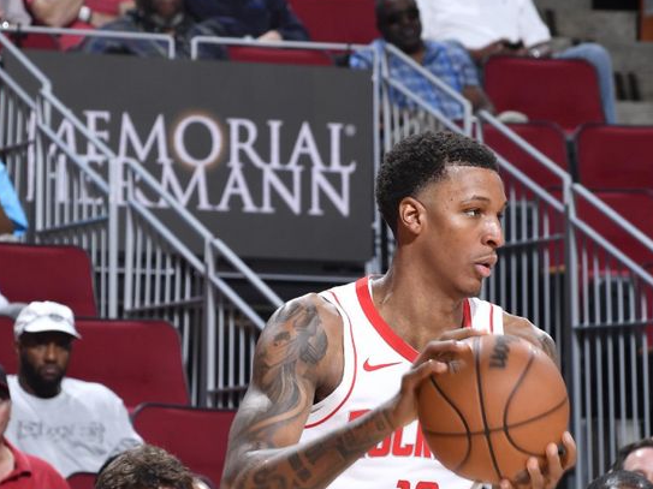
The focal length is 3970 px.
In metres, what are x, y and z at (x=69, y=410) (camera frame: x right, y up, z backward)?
(-1.08, -0.69, -16.58)

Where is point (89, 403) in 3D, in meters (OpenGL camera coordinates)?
(-0.99, -0.66, -16.58)

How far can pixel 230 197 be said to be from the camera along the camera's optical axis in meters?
20.7

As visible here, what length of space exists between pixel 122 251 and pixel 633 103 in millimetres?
6778

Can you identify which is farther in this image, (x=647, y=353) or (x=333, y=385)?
(x=647, y=353)

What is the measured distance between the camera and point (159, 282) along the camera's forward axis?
19.4 m

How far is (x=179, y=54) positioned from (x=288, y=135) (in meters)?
1.20

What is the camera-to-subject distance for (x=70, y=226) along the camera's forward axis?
64.5ft

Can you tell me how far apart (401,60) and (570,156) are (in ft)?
3.89

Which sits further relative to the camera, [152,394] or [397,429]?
[152,394]

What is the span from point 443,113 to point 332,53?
170 centimetres

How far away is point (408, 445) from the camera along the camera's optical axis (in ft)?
27.8

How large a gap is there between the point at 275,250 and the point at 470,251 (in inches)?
479

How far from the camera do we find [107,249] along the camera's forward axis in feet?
64.0

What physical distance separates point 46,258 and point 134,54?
3.04 meters

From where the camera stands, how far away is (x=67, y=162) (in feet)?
64.5

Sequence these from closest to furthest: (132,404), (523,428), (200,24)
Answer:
1. (523,428)
2. (132,404)
3. (200,24)

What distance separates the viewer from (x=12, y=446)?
1527 cm

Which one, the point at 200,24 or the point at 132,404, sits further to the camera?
the point at 200,24

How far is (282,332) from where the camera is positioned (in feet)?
27.6

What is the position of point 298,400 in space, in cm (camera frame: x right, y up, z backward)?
(-6, -32, -823)

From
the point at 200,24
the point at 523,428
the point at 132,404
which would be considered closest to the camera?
the point at 523,428

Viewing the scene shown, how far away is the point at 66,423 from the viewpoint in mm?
16520
